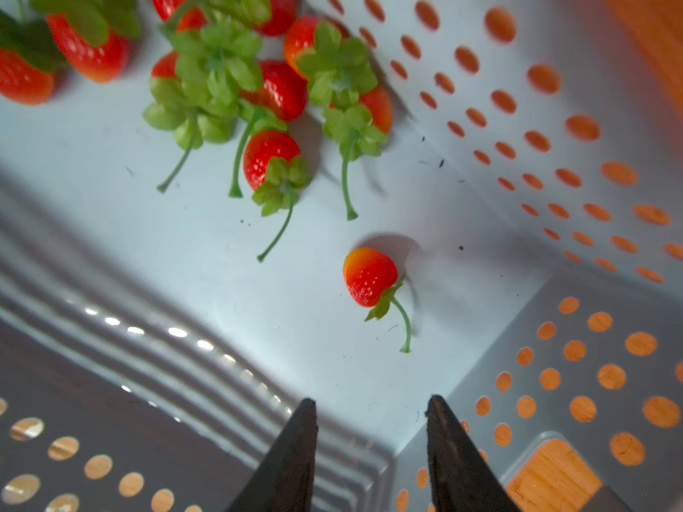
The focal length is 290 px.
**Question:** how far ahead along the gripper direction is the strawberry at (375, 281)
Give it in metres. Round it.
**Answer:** 0.05

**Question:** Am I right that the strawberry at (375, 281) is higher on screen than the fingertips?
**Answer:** Yes

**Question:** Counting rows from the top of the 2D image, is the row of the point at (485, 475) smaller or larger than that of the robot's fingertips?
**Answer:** Larger

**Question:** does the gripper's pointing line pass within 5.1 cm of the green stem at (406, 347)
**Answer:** Yes

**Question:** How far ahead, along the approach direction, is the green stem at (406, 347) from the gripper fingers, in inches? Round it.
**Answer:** 2

